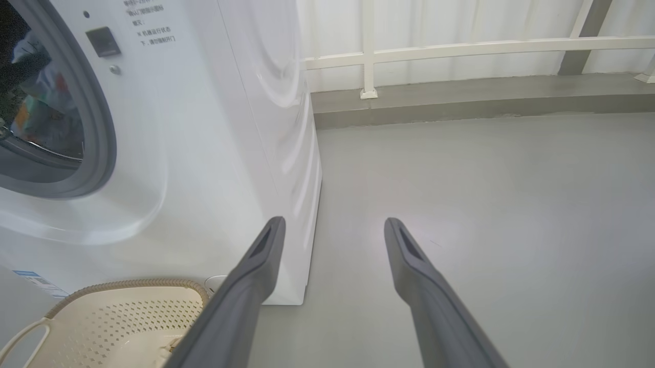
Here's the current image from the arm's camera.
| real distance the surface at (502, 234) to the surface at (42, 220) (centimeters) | 86 |
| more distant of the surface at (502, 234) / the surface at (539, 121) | surface at (539, 121) |
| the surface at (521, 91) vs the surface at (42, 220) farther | surface at (521, 91) |
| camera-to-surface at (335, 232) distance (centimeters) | 63 |
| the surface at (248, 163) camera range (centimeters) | 27 |
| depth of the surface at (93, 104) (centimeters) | 24 |
